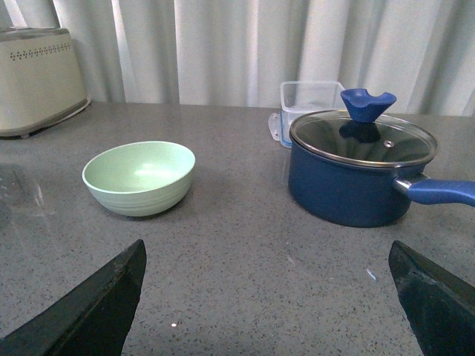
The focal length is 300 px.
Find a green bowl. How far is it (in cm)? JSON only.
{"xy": [139, 178], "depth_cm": 42.3}
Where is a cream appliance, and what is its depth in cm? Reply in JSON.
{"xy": [41, 84], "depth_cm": 60.8}
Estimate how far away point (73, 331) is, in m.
0.063
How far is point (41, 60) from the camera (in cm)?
60.4
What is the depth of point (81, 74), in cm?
73.8
